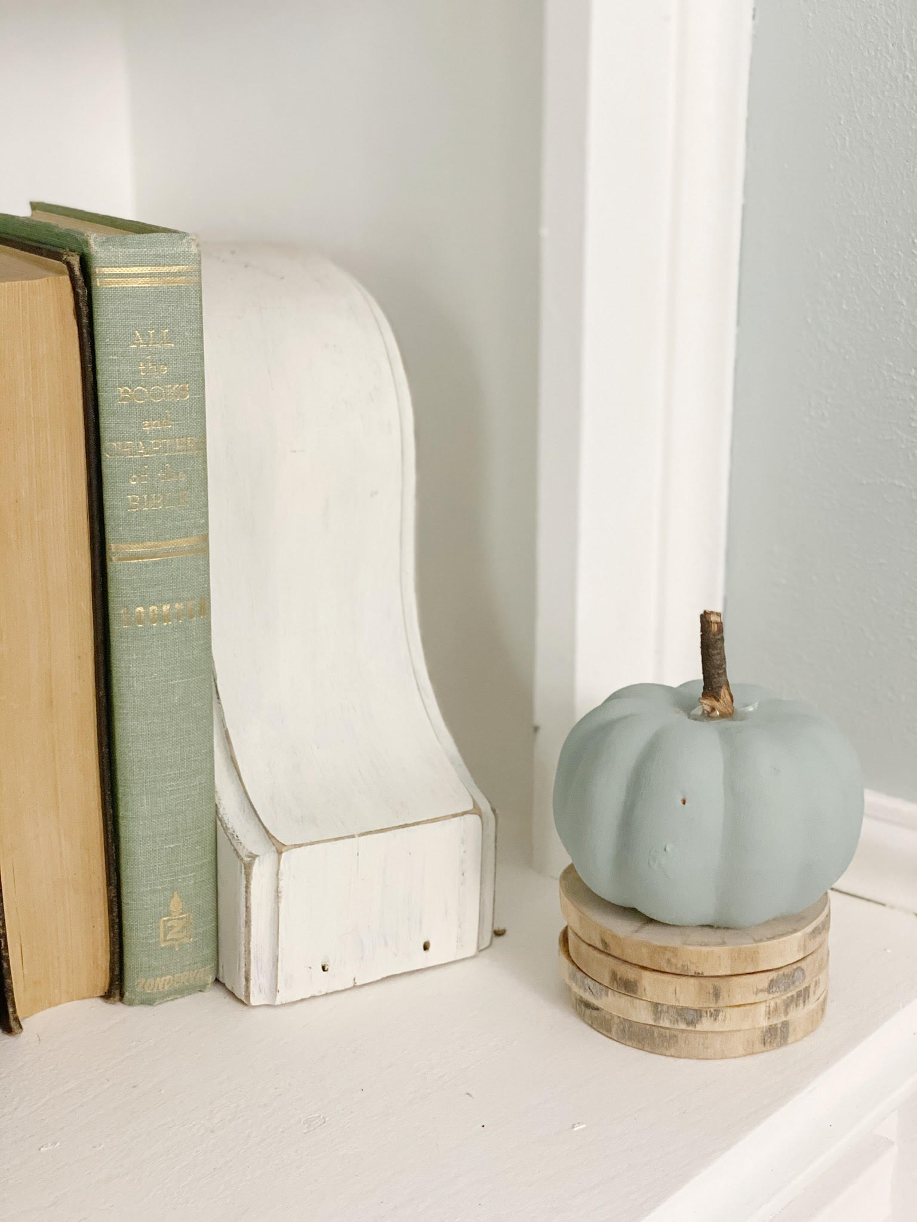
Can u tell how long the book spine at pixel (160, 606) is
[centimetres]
about 22.2 cm
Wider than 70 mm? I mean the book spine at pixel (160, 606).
nope
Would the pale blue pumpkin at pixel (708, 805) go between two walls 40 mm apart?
nope
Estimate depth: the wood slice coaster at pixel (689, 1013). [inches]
about 23.8 in
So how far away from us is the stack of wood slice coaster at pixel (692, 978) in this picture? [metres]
about 0.598 m
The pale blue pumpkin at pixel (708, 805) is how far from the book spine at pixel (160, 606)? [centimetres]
about 16.9 cm
